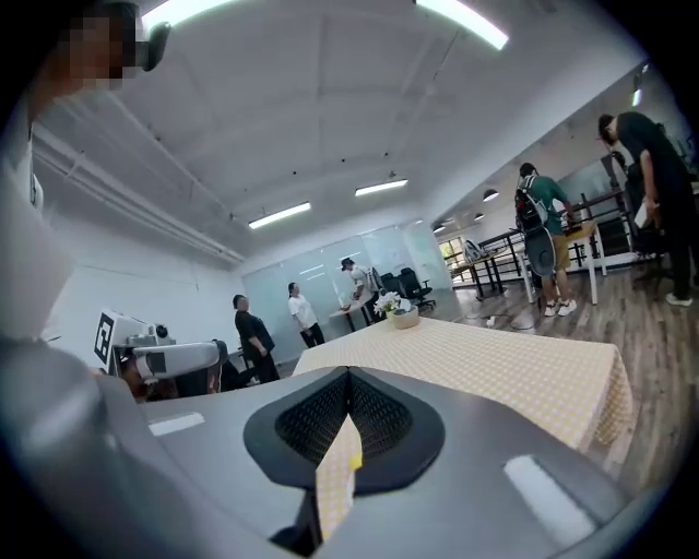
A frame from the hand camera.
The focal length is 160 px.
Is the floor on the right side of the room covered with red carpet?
No, it has a wood-look surface.
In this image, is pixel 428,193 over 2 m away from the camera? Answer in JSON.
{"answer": true}
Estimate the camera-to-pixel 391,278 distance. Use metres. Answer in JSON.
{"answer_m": 3.76}
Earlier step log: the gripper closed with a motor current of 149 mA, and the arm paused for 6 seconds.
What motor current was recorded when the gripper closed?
149 mA
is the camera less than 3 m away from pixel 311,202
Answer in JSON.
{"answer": false}
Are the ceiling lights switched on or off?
They are switched on.
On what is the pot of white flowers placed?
The pot of white flowers is on the table covered with a checked cloth.
